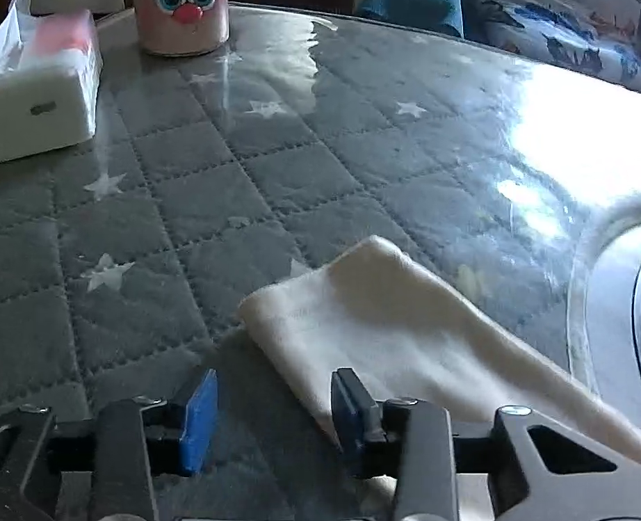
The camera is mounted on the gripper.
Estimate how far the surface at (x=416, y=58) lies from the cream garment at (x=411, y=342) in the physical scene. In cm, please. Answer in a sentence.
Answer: I get 30.9 centimetres.
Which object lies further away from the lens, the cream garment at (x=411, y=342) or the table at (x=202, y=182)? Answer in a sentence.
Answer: The more distant is the table.
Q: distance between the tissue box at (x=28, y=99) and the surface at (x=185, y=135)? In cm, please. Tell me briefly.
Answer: About 9.9 centimetres apart.
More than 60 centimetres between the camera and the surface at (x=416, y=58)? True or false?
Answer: false
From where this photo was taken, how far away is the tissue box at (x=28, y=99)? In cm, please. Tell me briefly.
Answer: 25.2 centimetres or so.
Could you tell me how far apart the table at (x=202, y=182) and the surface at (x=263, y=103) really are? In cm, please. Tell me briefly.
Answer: Estimated: 9.6 centimetres.
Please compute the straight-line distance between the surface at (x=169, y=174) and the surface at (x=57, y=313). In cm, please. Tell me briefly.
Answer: 10.6 centimetres or so.
